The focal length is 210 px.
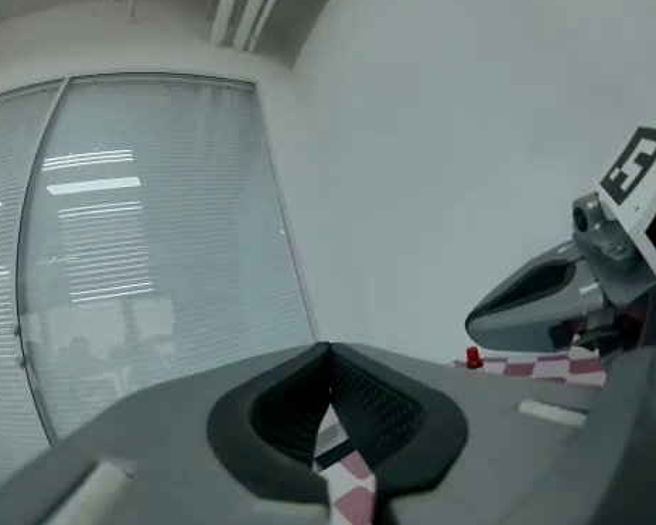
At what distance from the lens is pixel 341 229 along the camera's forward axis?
102.2 centimetres

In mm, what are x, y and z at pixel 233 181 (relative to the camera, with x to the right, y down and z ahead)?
(-402, -339, 823)

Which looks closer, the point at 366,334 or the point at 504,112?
the point at 504,112

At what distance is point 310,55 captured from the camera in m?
0.955

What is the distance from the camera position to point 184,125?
2.448 ft

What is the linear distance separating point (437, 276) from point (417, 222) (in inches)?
7.44

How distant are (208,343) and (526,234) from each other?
986mm

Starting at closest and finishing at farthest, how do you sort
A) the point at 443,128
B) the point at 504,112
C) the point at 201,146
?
the point at 504,112
the point at 443,128
the point at 201,146

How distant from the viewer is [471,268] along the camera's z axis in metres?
0.553

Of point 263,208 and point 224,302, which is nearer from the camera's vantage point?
point 224,302

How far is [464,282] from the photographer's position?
22.73 inches

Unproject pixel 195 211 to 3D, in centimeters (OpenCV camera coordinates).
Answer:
(-50.5, -18.7, 72.1)

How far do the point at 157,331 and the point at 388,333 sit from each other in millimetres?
851

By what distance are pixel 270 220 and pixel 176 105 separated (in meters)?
0.763

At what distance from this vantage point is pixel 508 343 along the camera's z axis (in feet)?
0.382

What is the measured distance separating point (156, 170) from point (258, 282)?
2.006 ft

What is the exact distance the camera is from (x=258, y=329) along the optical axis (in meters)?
0.752

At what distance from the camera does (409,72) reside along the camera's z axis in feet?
1.804

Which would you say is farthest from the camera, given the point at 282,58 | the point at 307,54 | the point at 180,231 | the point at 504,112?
the point at 282,58

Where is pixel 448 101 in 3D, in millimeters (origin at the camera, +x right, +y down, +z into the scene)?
(366, -475, 483)

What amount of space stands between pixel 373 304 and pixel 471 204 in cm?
55.7

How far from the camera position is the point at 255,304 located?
76.6cm

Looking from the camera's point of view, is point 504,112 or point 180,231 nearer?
point 504,112
